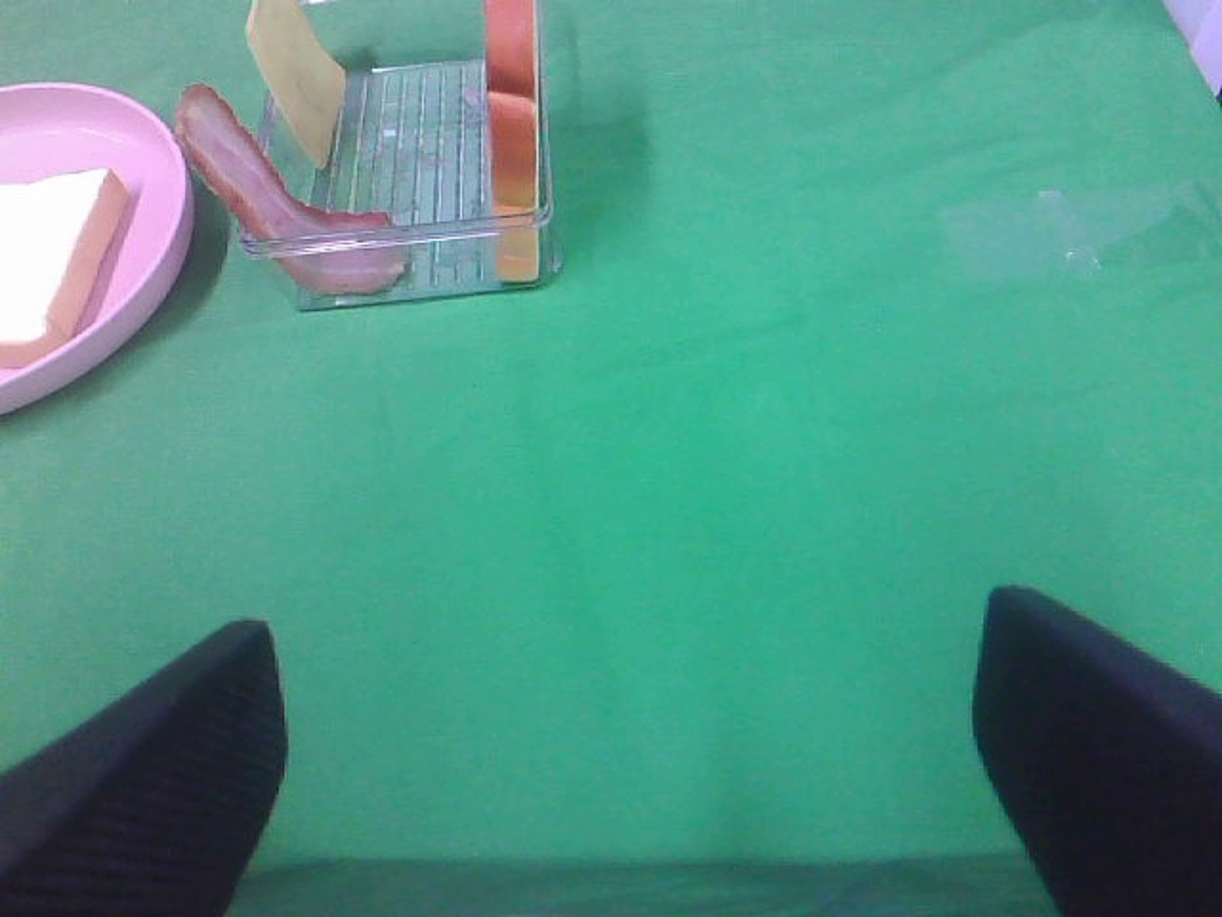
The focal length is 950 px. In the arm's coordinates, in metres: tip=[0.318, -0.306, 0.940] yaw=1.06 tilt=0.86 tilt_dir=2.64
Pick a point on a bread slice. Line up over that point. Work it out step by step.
Bread slice: at (62, 220)
Going straight down, the gripper lands at: (603, 834)
Error right in the picture ≈ -0.247 m
Error up in the picture ≈ 0.263 m
Picture right, in the arm's axes = (cos(yaw), sin(yaw)) = (cos(1.06), sin(1.06)) = (0.489, 0.872)
Picture up, in the arm's axes = (-sin(yaw), cos(yaw)) = (-0.872, 0.489)
Move = error right * picture right + error up * picture up = -0.247 * (0.489, 0.872) + 0.263 * (-0.872, 0.489) = (-0.350, -0.087) m
New position = tip + move = (0.318, -0.306) + (-0.350, -0.087) = (-0.032, -0.393) m
Distance to move = sqrt((-0.350)^2 + (-0.087)^2) = 0.361 m
Lined up before the move (within 0.02 m)? 0.361 >= 0.02, so no
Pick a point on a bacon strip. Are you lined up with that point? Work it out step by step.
Bacon strip: at (222, 151)
Going straight down, the gripper lands at: (603, 834)
Error right in the picture ≈ -0.153 m
Error up in the picture ≈ 0.251 m
Picture right, in the arm's axes = (cos(yaw), sin(yaw)) = (cos(1.06), sin(1.06)) = (0.489, 0.872)
Picture up, in the arm's axes = (-sin(yaw), cos(yaw)) = (-0.872, 0.489)
Move = error right * picture right + error up * picture up = -0.153 * (0.489, 0.872) + 0.251 * (-0.872, 0.489) = (-0.294, -0.011) m
New position = tip + move = (0.318, -0.306) + (-0.294, -0.011) = (0.024, -0.317) m
Distance to move = sqrt((-0.294)^2 + (-0.011)^2) = 0.294 m
Lined up (within 0.02 m)? 0.294 >= 0.02, so no
